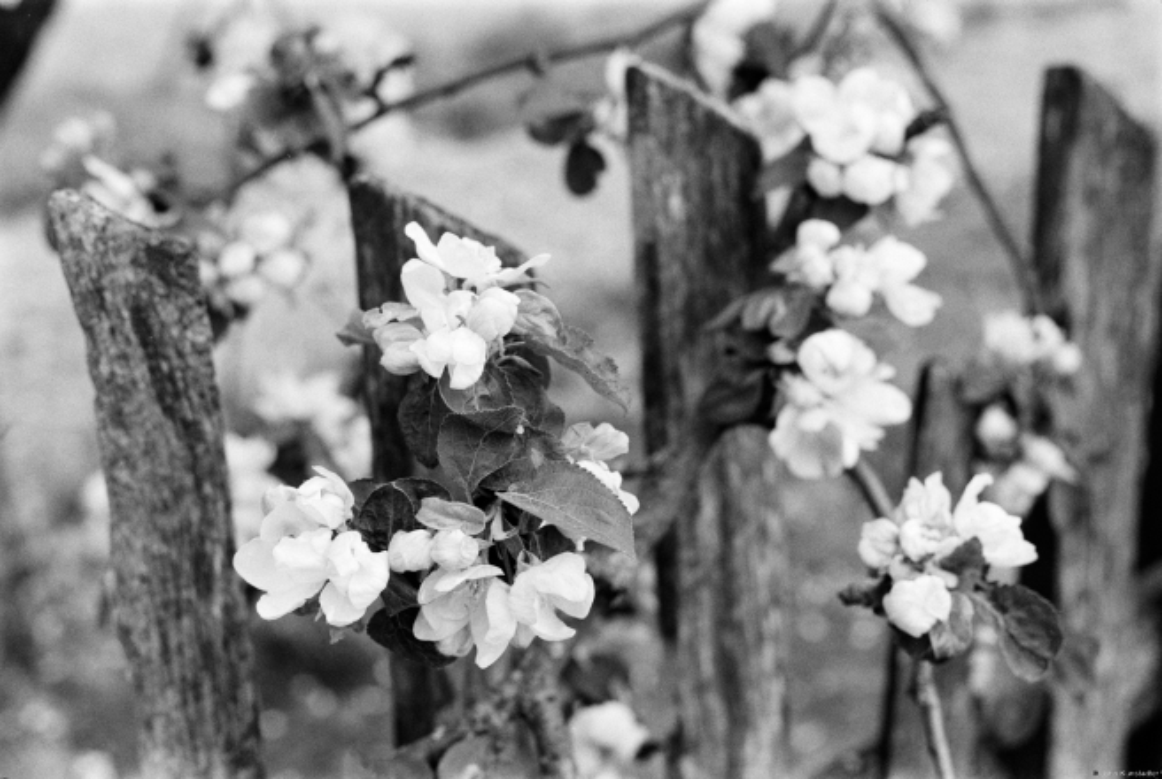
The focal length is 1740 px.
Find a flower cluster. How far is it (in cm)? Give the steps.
Position in the image: (854, 140)
Opposite edges: (746, 94), (952, 186)
Size in the image = sqrt((952 - 746)**2 + (186 - 94)**2) = 226 px
True size ~ 11.0 cm
Distance = focal length * true size / size in the image = 1740 * 11.0 / 226 = 84.7 cm
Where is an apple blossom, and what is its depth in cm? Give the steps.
Position in the image: (835, 406)
Opposite edges: (799, 475), (865, 344)
Size in the image = sqrt((865 - 799)**2 + (475 - 344)**2) = 147 px
True size ~ 6.9 cm
Distance = focal length * true size / size in the image = 1740 * 6.9 / 147 = 81.7 cm
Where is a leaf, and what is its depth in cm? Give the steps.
Position in the image: (574, 505)
Opposite edges: (519, 482), (633, 533)
Size in the image = sqrt((633 - 519)**2 + (533 - 482)**2) = 125 px
True size ~ 4.6 cm
Distance = focal length * true size / size in the image = 1740 * 4.6 / 125 = 64.0 cm
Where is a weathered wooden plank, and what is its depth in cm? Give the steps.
Position in the image: (1102, 397)
Opposite edges: (1081, 73), (1102, 769)
Size in the image = sqrt((1102 - 1081)**2 + (769 - 73)**2) = 696 px
True size ~ 49.8 cm
Distance = focal length * true size / size in the image = 1740 * 49.8 / 696 = 124.5 cm
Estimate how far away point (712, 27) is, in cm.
101.2
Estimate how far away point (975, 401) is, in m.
1.08
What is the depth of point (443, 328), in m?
0.65
